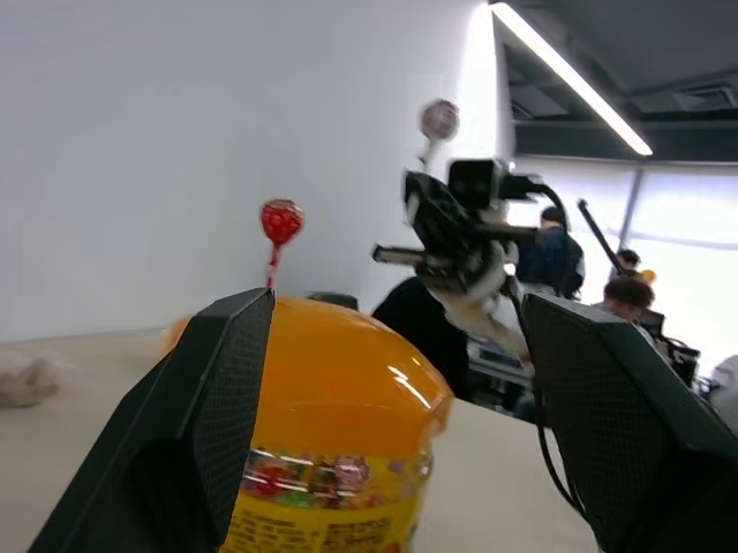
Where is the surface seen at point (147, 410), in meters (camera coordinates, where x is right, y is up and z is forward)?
(-0.030, -0.018, 0.061)

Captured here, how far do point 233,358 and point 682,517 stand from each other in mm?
69

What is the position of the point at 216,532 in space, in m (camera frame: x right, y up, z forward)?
(-0.023, -0.038, 0.068)

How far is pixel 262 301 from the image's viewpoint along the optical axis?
9.4cm

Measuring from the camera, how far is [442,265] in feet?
1.00

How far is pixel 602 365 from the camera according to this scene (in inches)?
2.76

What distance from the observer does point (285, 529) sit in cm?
18.1

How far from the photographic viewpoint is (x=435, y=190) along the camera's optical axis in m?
0.27

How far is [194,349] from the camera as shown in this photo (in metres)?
0.07

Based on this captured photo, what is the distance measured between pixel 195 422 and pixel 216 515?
0.059 ft

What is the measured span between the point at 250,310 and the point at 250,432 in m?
0.02

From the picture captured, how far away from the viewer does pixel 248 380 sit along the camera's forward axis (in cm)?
8.4

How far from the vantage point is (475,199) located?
0.34m

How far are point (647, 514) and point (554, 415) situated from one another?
1.01 inches

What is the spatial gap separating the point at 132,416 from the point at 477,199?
0.32 metres

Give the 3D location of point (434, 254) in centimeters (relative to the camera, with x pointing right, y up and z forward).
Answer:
(4.3, 1.6, 30.2)

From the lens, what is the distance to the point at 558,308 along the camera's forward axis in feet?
0.29
